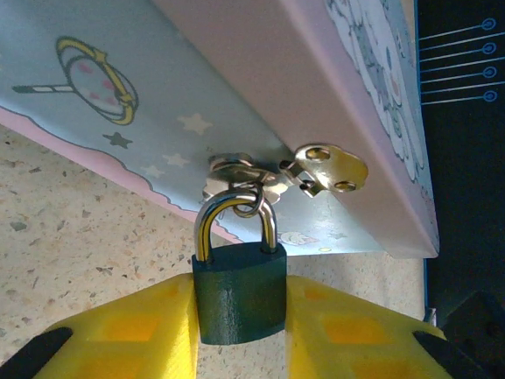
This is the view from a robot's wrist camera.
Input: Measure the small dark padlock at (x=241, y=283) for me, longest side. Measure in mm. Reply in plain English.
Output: Lengthwise, the small dark padlock at (x=241, y=283) comes in at around 38 mm.
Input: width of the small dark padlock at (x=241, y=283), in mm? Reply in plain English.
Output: Measured across, the small dark padlock at (x=241, y=283) comes to 24 mm.
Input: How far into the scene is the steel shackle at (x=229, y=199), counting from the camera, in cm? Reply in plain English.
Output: The steel shackle at (x=229, y=199) sits 8.4 cm from the camera.
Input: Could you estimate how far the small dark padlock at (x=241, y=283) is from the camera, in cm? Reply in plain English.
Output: The camera sees the small dark padlock at (x=241, y=283) at a depth of 8.2 cm.
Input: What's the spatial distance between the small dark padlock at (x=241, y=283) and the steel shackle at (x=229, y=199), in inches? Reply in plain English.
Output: The real-world distance between the small dark padlock at (x=241, y=283) and the steel shackle at (x=229, y=199) is approximately 0.8 in.
